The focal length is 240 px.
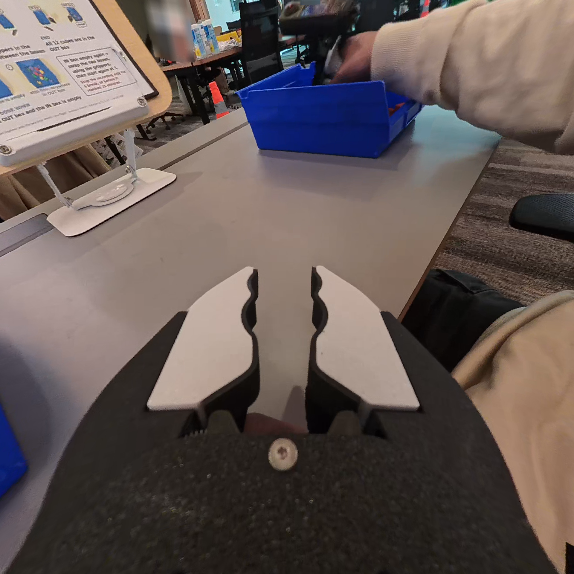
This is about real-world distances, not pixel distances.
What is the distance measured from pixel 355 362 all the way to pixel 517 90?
0.416 metres

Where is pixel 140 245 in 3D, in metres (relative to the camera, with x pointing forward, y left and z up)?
(0.348, 0.211, 0.060)

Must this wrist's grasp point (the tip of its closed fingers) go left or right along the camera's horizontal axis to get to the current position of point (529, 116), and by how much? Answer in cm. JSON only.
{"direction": "right", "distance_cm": 29.4}

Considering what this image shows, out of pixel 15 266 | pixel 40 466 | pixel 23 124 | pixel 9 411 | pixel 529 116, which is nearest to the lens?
pixel 40 466

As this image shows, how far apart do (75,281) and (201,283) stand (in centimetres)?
18.9

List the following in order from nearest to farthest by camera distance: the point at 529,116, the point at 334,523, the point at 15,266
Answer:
the point at 334,523, the point at 529,116, the point at 15,266

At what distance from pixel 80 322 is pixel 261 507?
314 millimetres

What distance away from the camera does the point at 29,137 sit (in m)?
0.304

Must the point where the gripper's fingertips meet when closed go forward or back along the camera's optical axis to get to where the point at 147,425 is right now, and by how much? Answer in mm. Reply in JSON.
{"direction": "back", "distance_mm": 86}

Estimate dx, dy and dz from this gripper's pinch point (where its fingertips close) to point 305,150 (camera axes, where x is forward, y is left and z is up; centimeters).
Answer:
(31.0, -3.7, 24.8)

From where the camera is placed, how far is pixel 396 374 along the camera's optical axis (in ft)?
0.228

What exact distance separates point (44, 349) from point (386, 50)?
57.2 cm

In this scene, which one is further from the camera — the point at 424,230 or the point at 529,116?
the point at 529,116

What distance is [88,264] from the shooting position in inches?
13.34

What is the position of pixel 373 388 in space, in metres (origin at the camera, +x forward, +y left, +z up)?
(0.066, -0.024, -0.028)

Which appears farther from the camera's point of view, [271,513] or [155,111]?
[155,111]

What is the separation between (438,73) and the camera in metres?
0.324

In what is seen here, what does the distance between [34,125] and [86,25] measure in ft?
0.586

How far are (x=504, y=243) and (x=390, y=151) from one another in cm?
116.2

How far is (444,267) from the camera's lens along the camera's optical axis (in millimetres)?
1135

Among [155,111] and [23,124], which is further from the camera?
[155,111]

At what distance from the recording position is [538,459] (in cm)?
18.6

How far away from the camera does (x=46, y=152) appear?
1.064 feet

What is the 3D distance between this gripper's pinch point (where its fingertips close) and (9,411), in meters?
0.271

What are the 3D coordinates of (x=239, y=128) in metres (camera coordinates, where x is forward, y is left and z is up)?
(0.656, 0.128, 0.432)

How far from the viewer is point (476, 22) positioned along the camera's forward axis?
28.5 centimetres

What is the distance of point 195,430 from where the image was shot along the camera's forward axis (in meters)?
0.063
